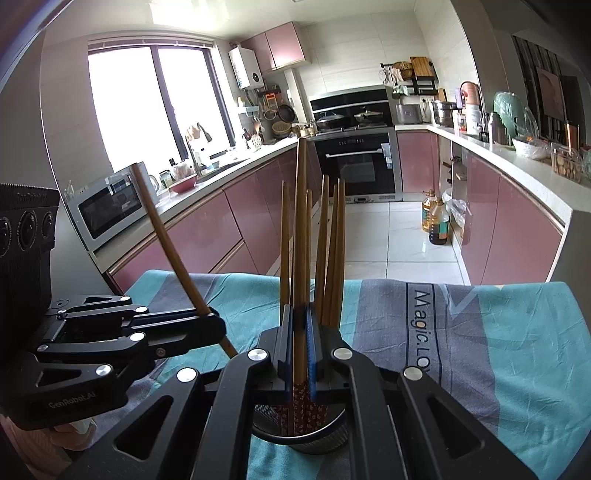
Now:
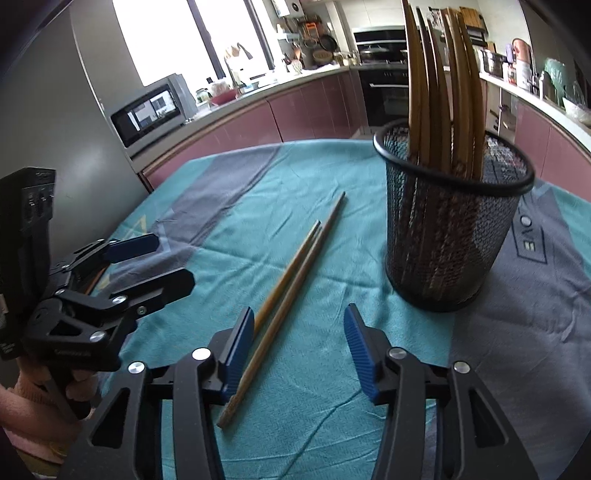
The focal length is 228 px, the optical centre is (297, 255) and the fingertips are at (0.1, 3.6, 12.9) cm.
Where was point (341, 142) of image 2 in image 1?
[264, 279]
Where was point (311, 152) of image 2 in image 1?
[240, 290]
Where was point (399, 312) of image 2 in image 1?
[281, 454]
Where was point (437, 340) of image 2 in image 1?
[307, 473]
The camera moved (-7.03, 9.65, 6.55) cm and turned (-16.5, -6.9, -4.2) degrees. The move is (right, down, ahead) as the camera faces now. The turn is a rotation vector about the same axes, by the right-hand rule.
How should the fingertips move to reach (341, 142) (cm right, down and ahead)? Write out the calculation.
Same point in image 1: (264, 279)
Lens distortion: too large to triangulate
Depth ≈ 29.6 cm
Right of the camera ≈ 6.4 cm
Down from the camera ≈ -16.4 cm
From the fingertips = (right, down, depth) − fingertips = (6.4, -16.4, 29.6) − (0.1, 3.6, 12.9) = (6.3, -20.0, 16.7) cm
Would the fingertips close on that exact spot? no
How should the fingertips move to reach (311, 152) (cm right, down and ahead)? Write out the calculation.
Same point in image 1: (240, 290)
Lens distortion: too large to triangulate
Depth ≈ 31.0 cm
Right of the camera ≈ 2.1 cm
Down from the camera ≈ -15.2 cm
From the fingertips = (right, down, depth) − fingertips = (2.1, -15.2, 31.0) − (0.1, 3.6, 12.9) = (2.0, -18.8, 18.1) cm
Would the fingertips close on that exact spot? no
